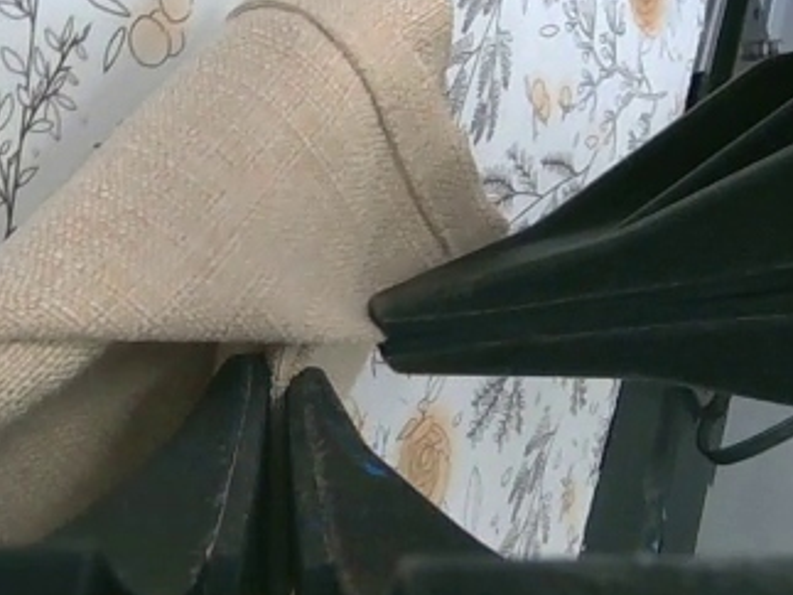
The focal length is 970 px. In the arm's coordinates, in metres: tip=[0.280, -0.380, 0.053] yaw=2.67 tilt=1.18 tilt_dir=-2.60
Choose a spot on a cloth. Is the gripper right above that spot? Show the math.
Cloth: at (295, 173)
Spot straight below the gripper: (276, 383)
Offset right in the picture ≈ -0.011 m
Offset up in the picture ≈ 0.030 m
Picture right, in the arm's axes = (cos(yaw), sin(yaw)) = (cos(2.67), sin(2.67)) = (-0.891, 0.454)
Picture up, in the arm's axes = (-sin(yaw), cos(yaw)) = (-0.454, -0.891)
Move = offset right * picture right + offset up * picture up = -0.011 * (-0.891, 0.454) + 0.030 * (-0.454, -0.891) = (-0.004, -0.032) m
New position = tip + move = (0.280, -0.380) + (-0.004, -0.032) = (0.276, -0.412) m
Length of the move = sqrt((-0.004)^2 + (-0.032)^2) = 0.032 m
Lined up (within 0.02 m)? 0.032 >= 0.02, so no
